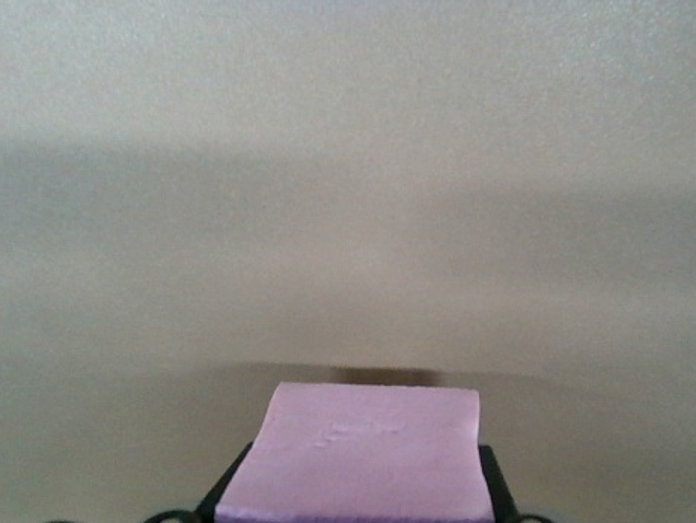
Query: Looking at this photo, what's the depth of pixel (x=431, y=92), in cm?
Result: 17.0 cm
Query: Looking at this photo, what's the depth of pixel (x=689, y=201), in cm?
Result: 17.0 cm
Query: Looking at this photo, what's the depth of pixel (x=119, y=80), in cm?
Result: 17.8 cm
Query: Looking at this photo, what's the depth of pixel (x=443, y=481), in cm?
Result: 12.6 cm
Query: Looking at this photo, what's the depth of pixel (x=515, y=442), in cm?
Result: 19.8 cm
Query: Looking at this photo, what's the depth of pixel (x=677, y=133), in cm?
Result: 16.5 cm
